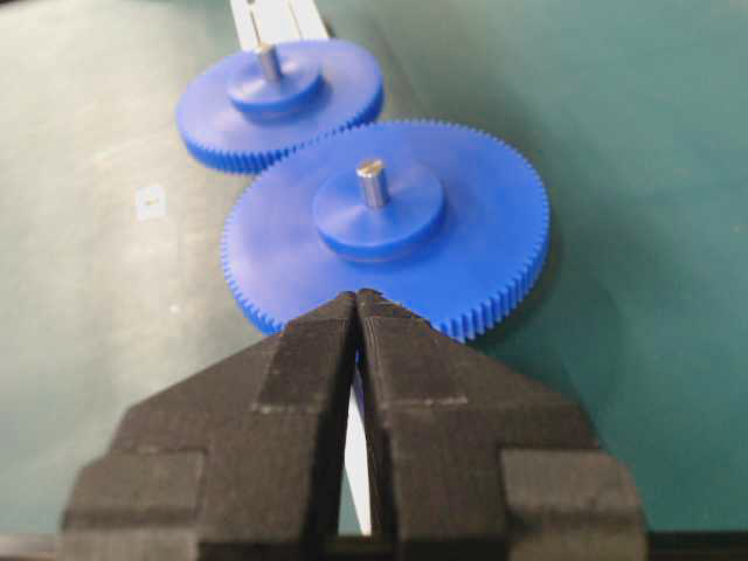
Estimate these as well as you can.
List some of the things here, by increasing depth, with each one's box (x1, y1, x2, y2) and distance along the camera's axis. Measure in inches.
1. metal pin: [356, 159, 389, 208]; 12.7 in
2. blue plastic gear: [222, 122, 549, 341]; 12.9 in
3. metal pin: [255, 42, 283, 82]; 16.2 in
4. blue plastic gear: [176, 40, 383, 173]; 16.6 in

